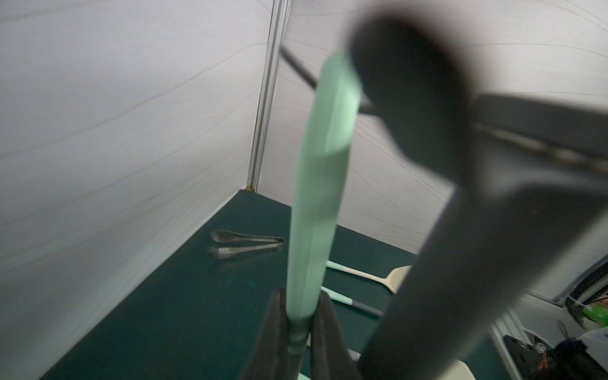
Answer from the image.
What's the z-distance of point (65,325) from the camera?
28.5 centimetres
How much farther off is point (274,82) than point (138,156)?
29.6 centimetres
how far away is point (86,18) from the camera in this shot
20.5 centimetres
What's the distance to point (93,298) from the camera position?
31.2 centimetres
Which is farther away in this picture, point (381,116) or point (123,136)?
Point (123,136)
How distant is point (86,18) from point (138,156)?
15.6 centimetres
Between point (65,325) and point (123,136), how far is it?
25.1 centimetres
